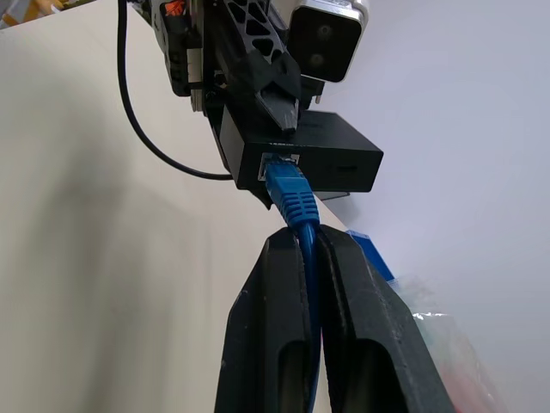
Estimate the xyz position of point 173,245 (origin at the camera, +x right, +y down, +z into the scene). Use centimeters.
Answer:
(-8.6, 3.5, 29.9)

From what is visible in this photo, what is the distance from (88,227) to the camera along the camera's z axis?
23.6cm

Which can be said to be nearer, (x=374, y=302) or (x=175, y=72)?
(x=374, y=302)

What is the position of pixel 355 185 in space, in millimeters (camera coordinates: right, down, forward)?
(34, -8, 135)

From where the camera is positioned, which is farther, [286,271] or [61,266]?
[61,266]

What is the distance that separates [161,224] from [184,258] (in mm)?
36

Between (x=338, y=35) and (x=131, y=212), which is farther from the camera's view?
(x=131, y=212)

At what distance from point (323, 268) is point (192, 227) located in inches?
10.96

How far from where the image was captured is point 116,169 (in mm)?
297

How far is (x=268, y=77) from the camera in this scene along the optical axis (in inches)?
4.61

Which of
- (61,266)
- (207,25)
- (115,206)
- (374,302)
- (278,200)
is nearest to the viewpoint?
(374,302)

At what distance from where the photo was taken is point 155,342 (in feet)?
0.730

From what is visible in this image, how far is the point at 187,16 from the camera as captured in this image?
154 mm

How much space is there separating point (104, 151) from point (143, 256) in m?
0.106

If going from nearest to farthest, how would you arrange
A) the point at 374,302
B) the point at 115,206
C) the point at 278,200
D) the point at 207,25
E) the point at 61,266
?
the point at 374,302
the point at 278,200
the point at 207,25
the point at 61,266
the point at 115,206

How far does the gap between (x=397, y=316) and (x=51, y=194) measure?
0.239 m

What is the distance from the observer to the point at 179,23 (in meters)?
0.154

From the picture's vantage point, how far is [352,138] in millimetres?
134

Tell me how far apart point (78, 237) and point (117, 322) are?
62 millimetres

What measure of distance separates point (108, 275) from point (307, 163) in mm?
170

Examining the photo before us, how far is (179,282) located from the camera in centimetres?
27.7

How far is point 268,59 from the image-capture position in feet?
0.408

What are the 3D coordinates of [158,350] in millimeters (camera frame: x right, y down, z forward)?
(-73, 94, 220)
